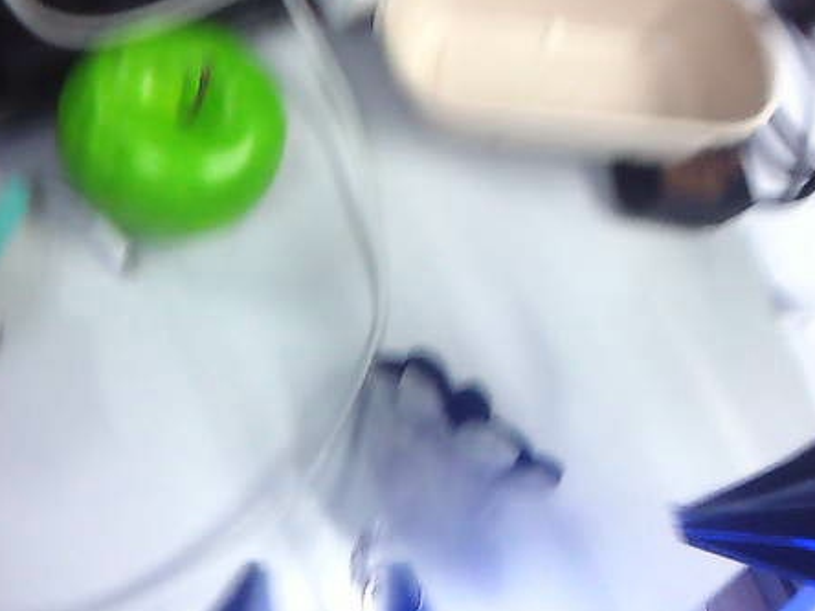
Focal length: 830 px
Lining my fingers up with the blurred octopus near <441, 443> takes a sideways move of 0.8 in right.
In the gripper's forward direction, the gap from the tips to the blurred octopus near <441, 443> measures 8.3 in.
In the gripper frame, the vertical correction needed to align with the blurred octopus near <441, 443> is 6.8 in down.
